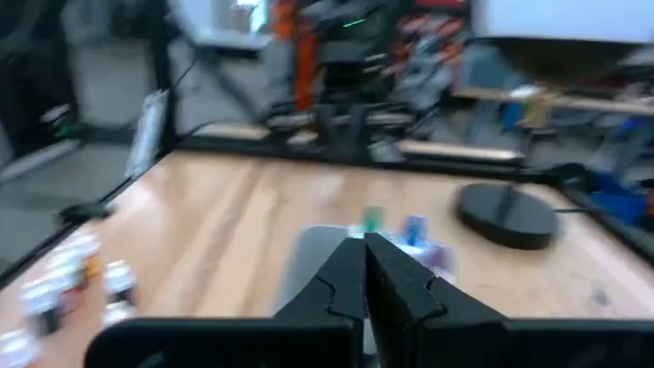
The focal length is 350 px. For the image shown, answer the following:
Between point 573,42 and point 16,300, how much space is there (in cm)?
59.5

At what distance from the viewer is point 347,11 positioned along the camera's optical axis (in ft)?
1.438

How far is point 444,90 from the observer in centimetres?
215.7

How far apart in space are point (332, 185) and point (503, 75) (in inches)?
76.61

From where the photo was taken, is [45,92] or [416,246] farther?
[45,92]

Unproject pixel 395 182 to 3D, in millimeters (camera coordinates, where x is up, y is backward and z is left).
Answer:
(3, -621, -120)

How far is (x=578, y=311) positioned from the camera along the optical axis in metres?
0.366

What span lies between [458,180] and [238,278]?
0.456 m

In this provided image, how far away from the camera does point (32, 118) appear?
634mm

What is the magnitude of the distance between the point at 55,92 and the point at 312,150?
1.594 feet

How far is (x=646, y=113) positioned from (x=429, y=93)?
1.396 m

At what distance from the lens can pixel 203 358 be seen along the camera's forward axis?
37mm

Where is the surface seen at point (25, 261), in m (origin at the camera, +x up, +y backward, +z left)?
(-0.081, -0.366, 0.315)

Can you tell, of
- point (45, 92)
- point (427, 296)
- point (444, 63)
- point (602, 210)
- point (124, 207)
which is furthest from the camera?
point (444, 63)

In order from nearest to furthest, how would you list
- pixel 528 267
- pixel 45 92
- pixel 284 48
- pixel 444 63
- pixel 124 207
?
pixel 528 267 → pixel 124 207 → pixel 45 92 → pixel 444 63 → pixel 284 48

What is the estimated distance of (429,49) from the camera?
81.31 inches

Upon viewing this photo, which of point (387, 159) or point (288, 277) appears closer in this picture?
point (288, 277)

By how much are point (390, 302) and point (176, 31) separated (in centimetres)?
62.5

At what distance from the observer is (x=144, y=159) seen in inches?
22.67

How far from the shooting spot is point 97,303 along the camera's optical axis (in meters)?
0.323

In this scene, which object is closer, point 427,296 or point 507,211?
point 427,296

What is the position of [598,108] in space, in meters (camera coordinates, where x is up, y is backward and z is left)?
(0.473, -2.184, -1.708)

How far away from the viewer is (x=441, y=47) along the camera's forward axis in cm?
206.7
